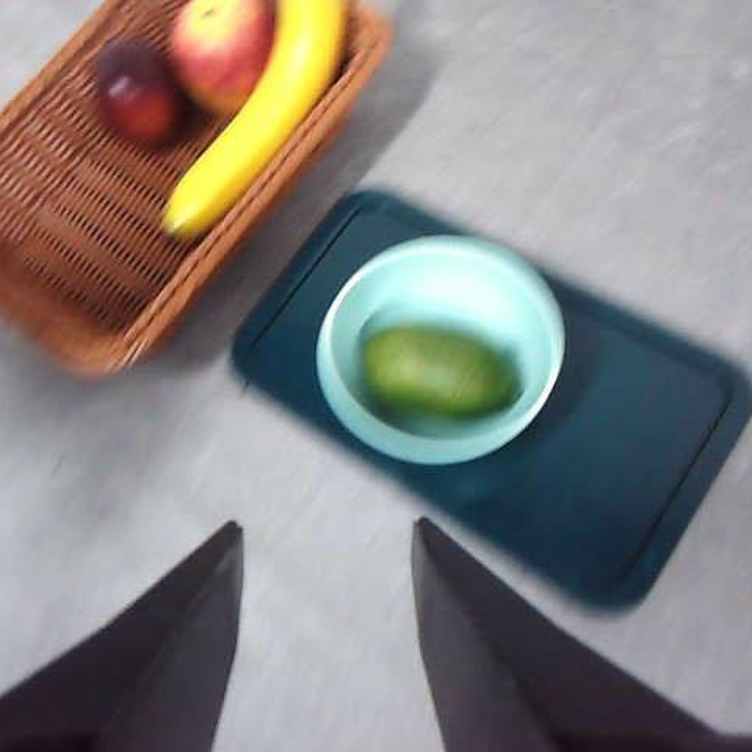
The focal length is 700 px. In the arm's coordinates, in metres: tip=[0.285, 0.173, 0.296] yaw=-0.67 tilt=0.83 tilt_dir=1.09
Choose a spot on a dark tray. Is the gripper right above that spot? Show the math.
Dark tray: pixel (641, 470)
Where the gripper would land: (425, 651)
Error right in the image ≈ 0.118 m
Error up in the image ≈ 0.087 m
Image right, in the arm's axes = (cos(yaw), sin(yaw)) = (cos(-0.67), sin(-0.67)) = (0.784, -0.621)
Image up, in the arm's axes = (-sin(yaw), cos(yaw)) = (0.621, 0.784)
Move = error right * image right + error up * image up = 0.118 * (0.784, -0.621) + 0.087 * (0.621, 0.784) = (0.147, -0.005) m
Goal = tip + move = (0.285, 0.173) + (0.147, -0.005) = (0.432, 0.168) m
Length of the move = sqrt(0.147^2 + (-0.005)^2) = 0.147 m
Lined up (within 0.02 m)? 0.147 >= 0.02, so no
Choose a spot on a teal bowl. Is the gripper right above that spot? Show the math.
Teal bowl: pixel (441, 285)
Where the gripper would land: (425, 651)
Error right in the image ≈ 0.021 m
Error up in the image ≈ 0.183 m
Image right, in the arm's axes = (cos(yaw), sin(yaw)) = (cos(-0.67), sin(-0.67)) = (0.784, -0.621)
Image up, in the arm's axes = (-sin(yaw), cos(yaw)) = (0.621, 0.784)
Move = error right * image right + error up * image up = 0.021 * (0.784, -0.621) + 0.183 * (0.621, 0.784) = (0.130, 0.130) m
Goal = tip + move = (0.285, 0.173) + (0.130, 0.130) = (0.415, 0.303) m
Length of the move = sqrt(0.130^2 + 0.130^2) = 0.184 m
Lined up (within 0.02 m)? 0.184 >= 0.02, so no
